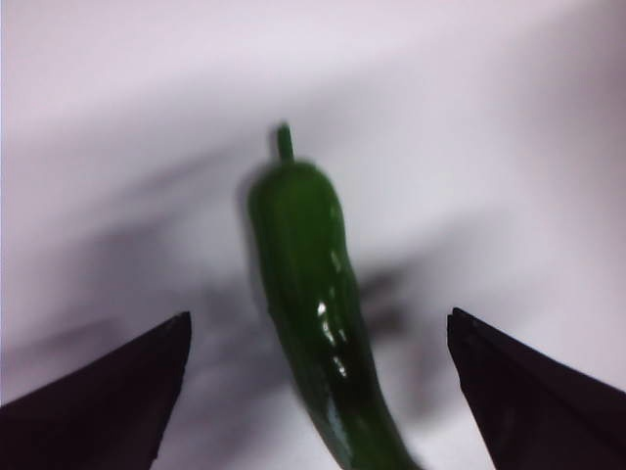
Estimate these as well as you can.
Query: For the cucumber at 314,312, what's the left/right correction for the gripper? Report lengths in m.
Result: Left: 0.002 meters.
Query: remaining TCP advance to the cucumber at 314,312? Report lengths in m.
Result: ~0.013 meters.
